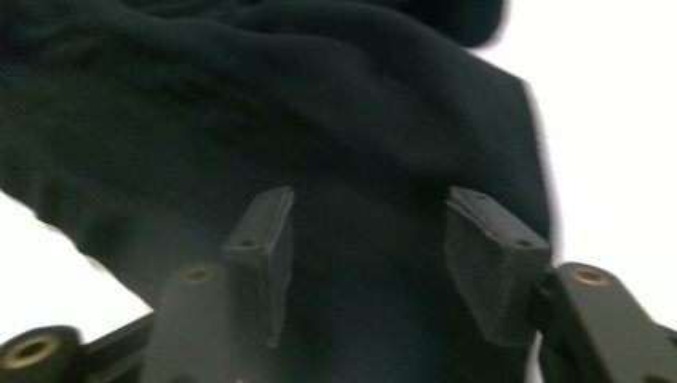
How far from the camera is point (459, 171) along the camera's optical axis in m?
0.148

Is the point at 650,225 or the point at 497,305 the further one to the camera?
the point at 650,225

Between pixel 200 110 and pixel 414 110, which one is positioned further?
pixel 200 110

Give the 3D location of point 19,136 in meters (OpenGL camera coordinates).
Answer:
(-0.177, 0.030, -0.192)

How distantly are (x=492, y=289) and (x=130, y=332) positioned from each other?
7.4 cm

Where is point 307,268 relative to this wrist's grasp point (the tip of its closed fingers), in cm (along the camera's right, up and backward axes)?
(-2.1, -2.5, -2.9)

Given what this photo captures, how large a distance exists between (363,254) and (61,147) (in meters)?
0.176

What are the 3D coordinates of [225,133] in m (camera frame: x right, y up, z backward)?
(-0.059, 0.030, -0.184)

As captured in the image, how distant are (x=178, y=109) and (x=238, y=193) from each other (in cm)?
7.0

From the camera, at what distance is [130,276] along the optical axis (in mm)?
147

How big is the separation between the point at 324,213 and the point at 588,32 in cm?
19.4

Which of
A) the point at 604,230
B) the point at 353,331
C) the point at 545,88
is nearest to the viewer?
the point at 353,331

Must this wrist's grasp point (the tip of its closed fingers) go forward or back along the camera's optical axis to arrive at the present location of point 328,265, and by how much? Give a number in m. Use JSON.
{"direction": "forward", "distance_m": 0.028}

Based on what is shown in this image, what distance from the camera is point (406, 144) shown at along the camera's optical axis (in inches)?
6.38

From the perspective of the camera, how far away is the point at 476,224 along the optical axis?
0.276 feet

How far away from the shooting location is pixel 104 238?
0.529 feet

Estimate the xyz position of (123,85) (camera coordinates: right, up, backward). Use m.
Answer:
(-0.130, 0.064, -0.209)

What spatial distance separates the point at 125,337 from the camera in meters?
0.062

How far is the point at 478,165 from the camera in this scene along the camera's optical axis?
14.7 centimetres

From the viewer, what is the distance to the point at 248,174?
0.563 feet

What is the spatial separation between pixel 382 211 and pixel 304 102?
0.069 m

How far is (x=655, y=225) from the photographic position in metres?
0.143

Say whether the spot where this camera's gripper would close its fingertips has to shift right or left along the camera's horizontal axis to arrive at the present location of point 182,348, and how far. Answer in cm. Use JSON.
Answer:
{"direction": "left", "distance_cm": 3.2}

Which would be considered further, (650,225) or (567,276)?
(650,225)

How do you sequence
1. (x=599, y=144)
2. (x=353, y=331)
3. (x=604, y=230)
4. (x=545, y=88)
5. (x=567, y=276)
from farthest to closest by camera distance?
(x=545, y=88), (x=599, y=144), (x=604, y=230), (x=353, y=331), (x=567, y=276)

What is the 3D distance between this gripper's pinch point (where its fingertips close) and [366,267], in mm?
35
